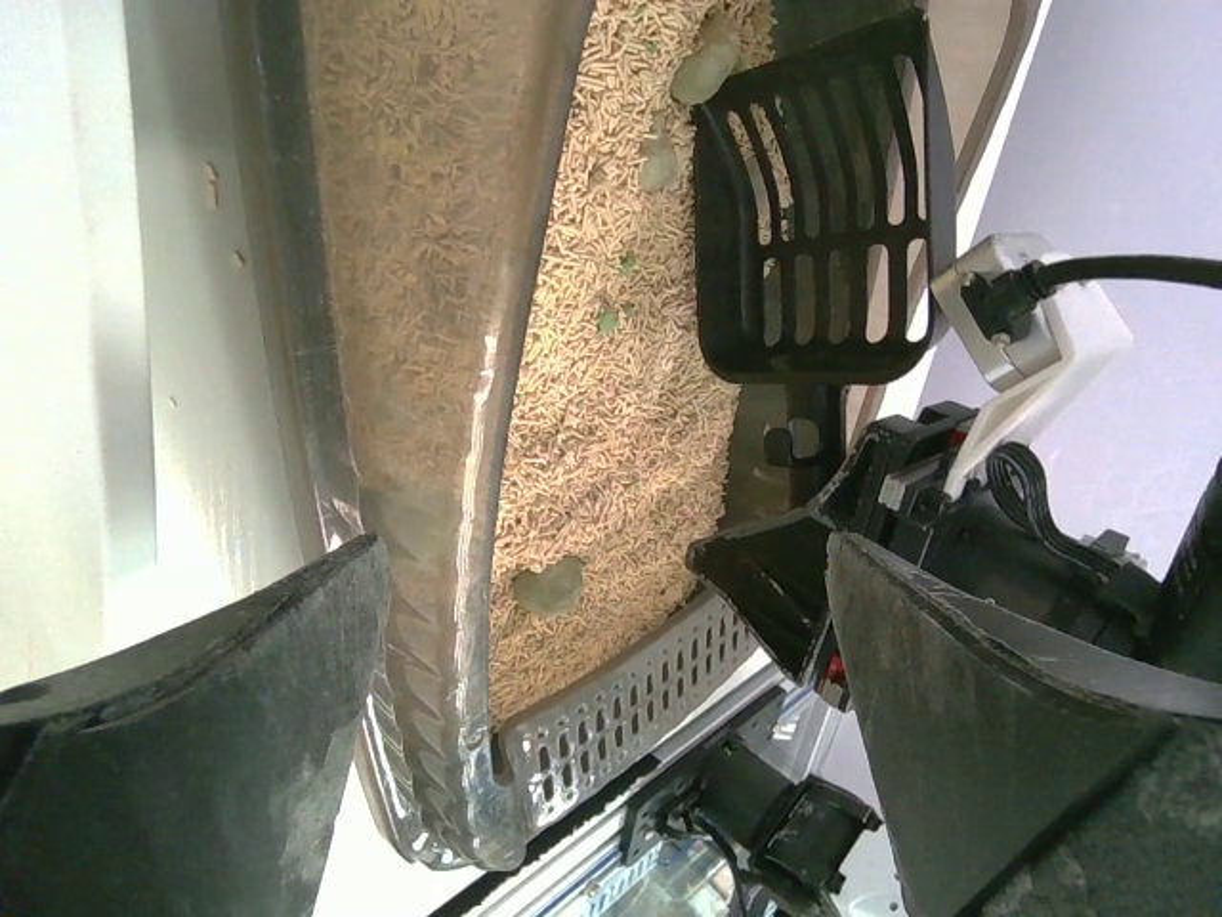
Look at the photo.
is the black slotted scoop over 3 inches wide
(Y/N)
Y

What's the range from the camera to the black slotted scoop? [inches] Just the number.
10.3

